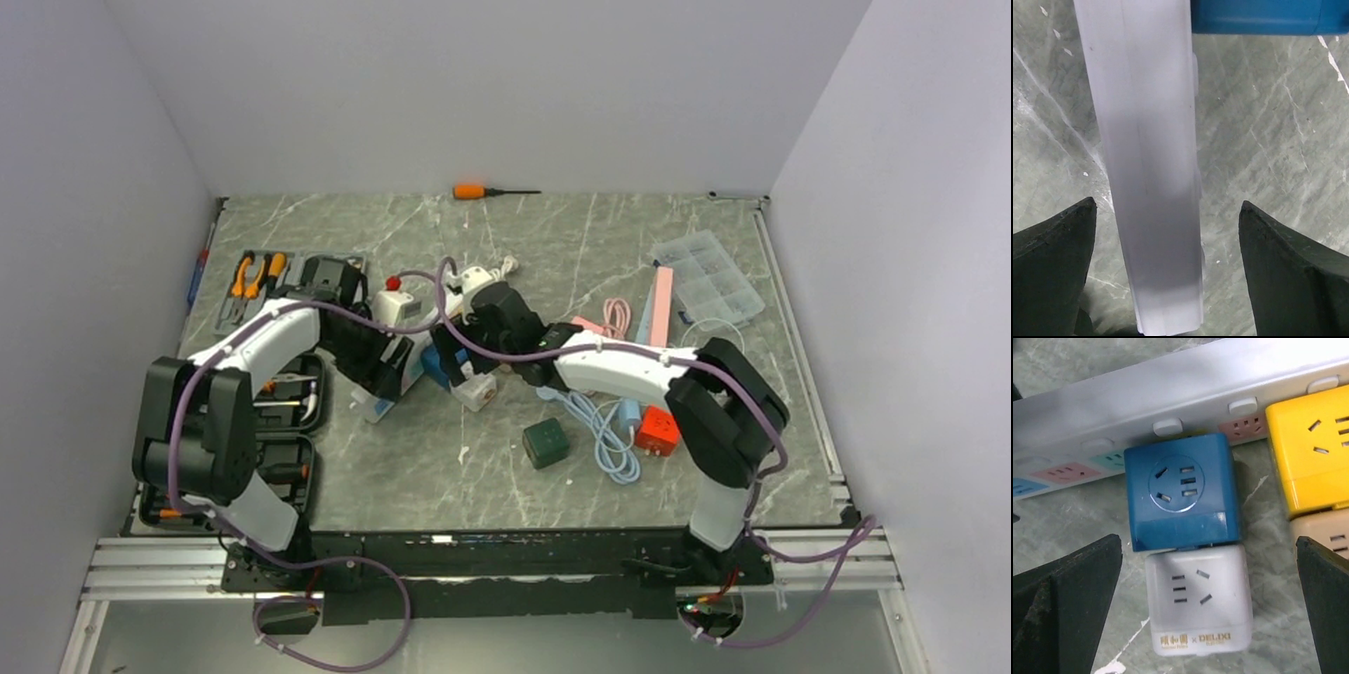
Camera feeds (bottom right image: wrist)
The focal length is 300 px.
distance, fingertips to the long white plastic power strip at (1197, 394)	7.3 centimetres.
